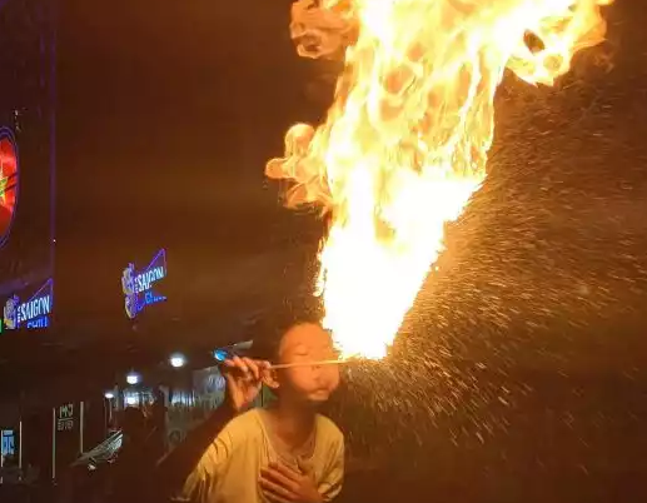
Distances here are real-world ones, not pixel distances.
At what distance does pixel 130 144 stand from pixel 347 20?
2280 centimetres

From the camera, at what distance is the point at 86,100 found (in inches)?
1149

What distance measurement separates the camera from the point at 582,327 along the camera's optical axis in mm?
10843

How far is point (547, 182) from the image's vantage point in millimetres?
11557

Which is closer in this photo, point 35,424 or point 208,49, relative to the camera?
point 208,49

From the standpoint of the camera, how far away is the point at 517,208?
12172 millimetres

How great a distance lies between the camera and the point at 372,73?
18.7 ft

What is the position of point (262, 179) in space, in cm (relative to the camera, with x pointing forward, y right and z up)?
(2095, -128, 144)

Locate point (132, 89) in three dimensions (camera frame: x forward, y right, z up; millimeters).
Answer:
(28177, -5299, 4424)

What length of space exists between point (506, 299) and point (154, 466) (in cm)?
873

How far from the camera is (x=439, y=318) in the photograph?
10976mm

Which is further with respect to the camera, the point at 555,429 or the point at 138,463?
the point at 555,429

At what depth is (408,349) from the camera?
963 centimetres

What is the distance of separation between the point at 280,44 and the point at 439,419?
11.4m

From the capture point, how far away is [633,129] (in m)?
11.2

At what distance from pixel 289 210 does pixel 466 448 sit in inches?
288

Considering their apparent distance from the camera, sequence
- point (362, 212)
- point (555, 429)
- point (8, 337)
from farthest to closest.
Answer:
point (8, 337)
point (555, 429)
point (362, 212)

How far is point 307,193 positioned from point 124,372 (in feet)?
62.1

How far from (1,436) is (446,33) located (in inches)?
1188

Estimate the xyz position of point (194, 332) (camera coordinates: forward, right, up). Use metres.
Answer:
(19.72, -2.53, -1.58)

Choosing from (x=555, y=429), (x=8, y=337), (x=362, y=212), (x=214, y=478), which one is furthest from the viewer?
(x=8, y=337)

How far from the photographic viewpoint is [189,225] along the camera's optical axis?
25.4 metres

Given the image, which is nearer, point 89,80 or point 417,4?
point 417,4
